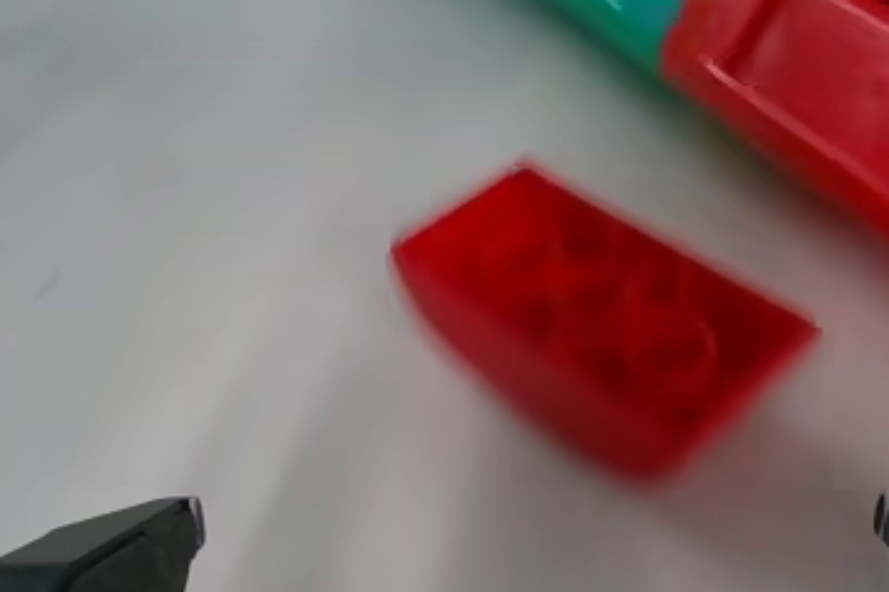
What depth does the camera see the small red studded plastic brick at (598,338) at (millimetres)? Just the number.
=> 149
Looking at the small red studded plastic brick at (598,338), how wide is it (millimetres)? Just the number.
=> 35
